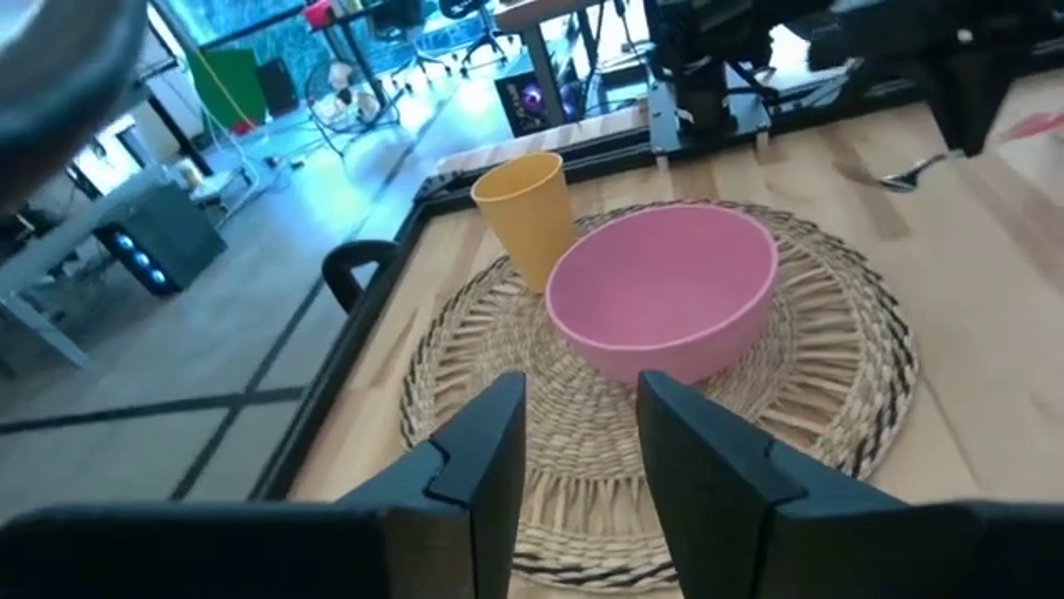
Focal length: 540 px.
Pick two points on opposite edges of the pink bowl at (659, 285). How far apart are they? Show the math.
Physical span ≈ 14.6 cm
Edge pixels: (546, 293), (770, 293)
Apparent span = 770 - 546 = 224 px
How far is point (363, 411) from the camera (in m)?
0.472
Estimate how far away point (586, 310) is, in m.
0.407
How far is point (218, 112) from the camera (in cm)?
475.5
